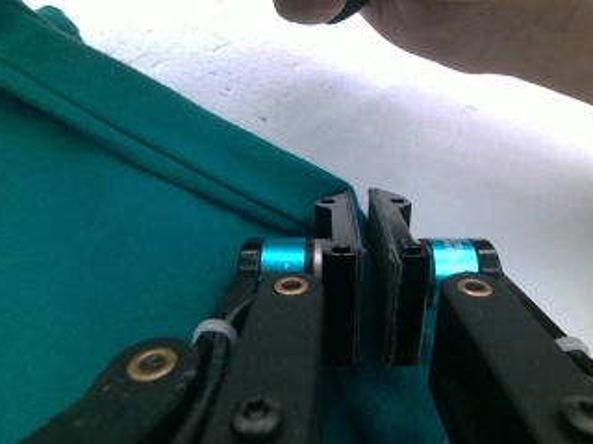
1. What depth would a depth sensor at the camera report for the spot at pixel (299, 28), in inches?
I'd estimate 8.4 inches.
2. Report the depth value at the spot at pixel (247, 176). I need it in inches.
The spot at pixel (247, 176) sits about 5.2 inches away.
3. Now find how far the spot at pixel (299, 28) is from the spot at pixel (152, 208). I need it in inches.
Somewhere around 5.5 inches.
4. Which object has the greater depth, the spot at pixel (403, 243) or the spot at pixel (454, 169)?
It would be the spot at pixel (454, 169).
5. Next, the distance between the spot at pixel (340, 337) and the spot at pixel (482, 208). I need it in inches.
It's about 4.0 inches.
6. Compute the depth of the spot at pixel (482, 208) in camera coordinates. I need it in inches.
Around 6.3 inches.
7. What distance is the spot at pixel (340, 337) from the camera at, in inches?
Somewhere near 3.5 inches.
